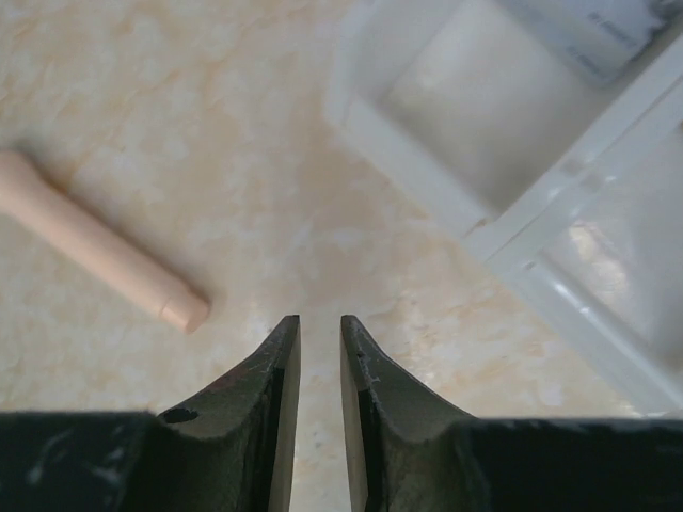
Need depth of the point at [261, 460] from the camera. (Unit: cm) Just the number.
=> 7.1
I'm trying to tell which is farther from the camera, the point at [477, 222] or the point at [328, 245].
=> point at [328, 245]
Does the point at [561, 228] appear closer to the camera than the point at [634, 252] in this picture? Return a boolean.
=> true
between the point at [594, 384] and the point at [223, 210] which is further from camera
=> point at [223, 210]
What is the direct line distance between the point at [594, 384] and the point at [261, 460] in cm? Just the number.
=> 24.2
